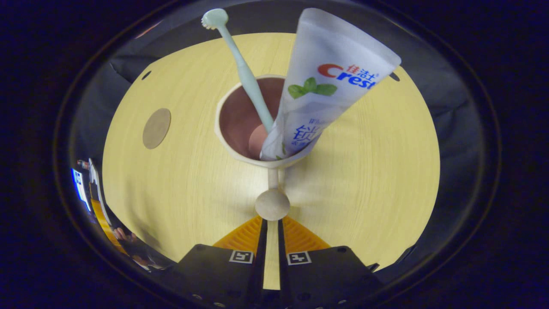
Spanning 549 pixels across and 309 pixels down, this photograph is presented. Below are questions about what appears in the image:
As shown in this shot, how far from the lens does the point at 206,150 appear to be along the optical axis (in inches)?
7.60

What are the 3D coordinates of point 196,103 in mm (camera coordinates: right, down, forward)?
(-149, -117, 208)

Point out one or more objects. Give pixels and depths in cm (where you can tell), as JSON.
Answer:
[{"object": "white toothpaste tube", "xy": [330, 95]}, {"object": "beige cup", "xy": [239, 142]}, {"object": "pale green toothbrush", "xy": [244, 72], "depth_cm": 7.8}, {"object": "desk", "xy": [192, 192], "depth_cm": 18.2}, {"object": "coaster", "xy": [156, 128]}]

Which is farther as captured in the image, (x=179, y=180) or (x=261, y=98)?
(x=179, y=180)

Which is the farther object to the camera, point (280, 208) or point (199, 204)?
point (199, 204)

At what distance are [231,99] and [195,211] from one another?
193mm

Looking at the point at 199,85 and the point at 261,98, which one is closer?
the point at 261,98

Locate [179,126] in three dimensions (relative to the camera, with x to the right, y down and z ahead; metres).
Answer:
(-0.175, -0.065, 0.201)

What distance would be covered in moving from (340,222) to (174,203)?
276mm

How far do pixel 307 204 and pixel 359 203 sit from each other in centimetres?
8.7

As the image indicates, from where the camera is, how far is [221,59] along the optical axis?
23.1 cm

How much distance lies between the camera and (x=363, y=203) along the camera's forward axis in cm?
17.5

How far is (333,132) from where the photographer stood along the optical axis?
0.196 m

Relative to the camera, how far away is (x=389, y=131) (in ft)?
0.647

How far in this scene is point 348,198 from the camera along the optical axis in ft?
0.583

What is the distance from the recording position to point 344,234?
0.167 m

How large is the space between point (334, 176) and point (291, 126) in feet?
0.476

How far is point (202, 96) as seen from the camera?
8.28 inches
